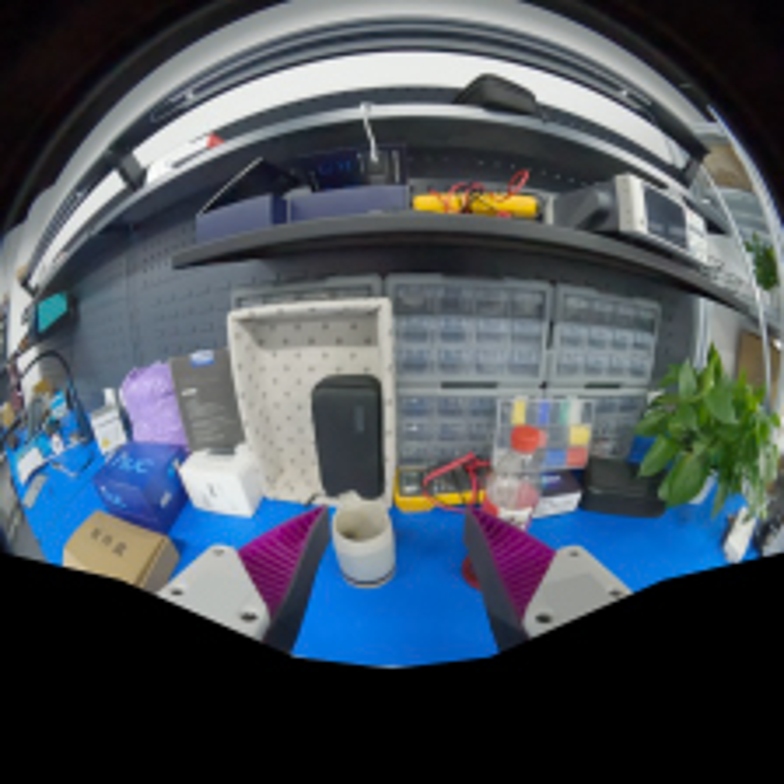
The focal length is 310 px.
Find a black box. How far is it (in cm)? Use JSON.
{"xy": [348, 435], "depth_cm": 59.7}
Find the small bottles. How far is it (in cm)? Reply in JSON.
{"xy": [512, 491], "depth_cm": 38.8}
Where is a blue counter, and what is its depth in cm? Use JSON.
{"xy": [404, 603], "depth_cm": 42.6}
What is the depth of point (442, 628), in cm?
37.3
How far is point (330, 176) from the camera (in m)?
0.575
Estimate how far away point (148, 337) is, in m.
0.917
